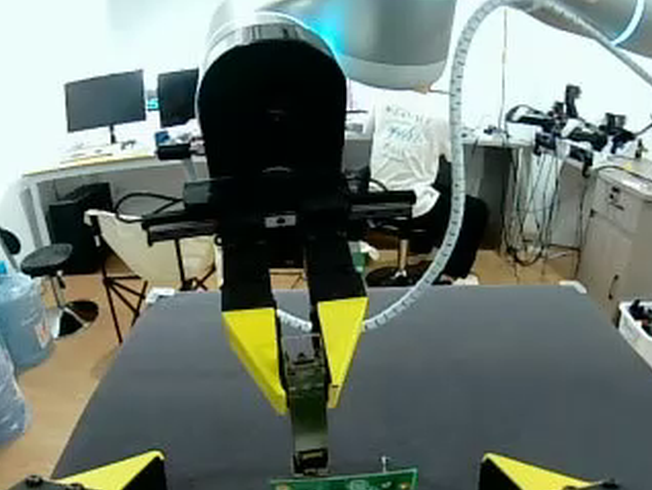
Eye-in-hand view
Depth-wise, of the module at <304, 400> and the surface at <9, 349>, the nearer is the module at <304, 400>.
Measured in 3D, the distance from the module at <304, 400> to the surface at <220, 310> is 445 millimeters.
Depth-wise, of the surface at <220, 310> and the surface at <1, 140>, the nearer is the surface at <220, 310>.
The surface at <417, 324> sits 545 millimeters from the camera.
